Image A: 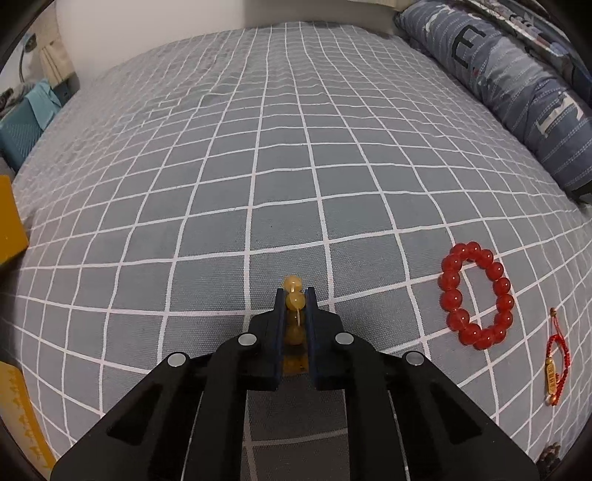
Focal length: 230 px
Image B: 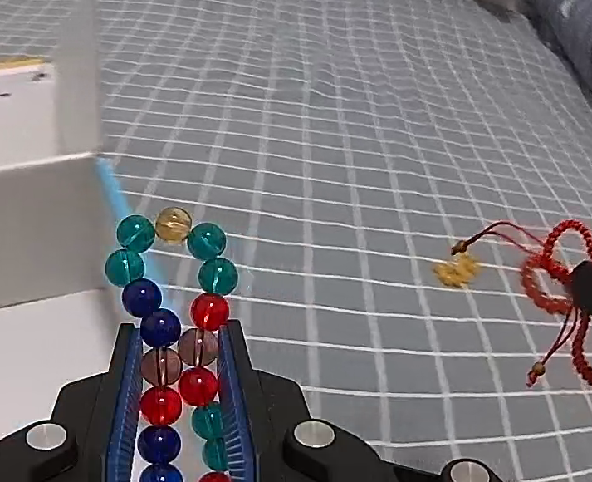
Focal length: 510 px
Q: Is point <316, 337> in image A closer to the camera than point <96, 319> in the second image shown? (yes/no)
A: Yes
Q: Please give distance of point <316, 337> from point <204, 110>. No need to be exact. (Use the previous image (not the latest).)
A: 32 centimetres
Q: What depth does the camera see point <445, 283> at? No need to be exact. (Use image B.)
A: 45 centimetres
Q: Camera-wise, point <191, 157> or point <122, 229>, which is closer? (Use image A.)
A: Point <122, 229>
